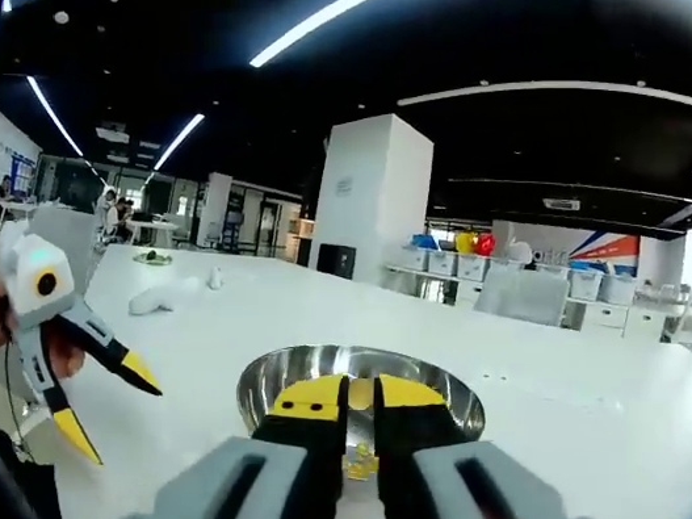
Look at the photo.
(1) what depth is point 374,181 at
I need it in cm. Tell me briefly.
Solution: Looks like 295 cm.
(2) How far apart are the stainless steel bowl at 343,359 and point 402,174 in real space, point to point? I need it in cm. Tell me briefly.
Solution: About 307 cm apart.
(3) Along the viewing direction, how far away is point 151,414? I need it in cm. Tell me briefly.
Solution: Close to 21 cm.
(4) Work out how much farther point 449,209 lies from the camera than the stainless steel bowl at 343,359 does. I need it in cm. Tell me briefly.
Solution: Roughly 567 cm.
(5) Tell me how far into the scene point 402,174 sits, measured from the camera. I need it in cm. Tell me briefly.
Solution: It's about 307 cm away.
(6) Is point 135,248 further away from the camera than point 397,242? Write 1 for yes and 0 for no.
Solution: 0
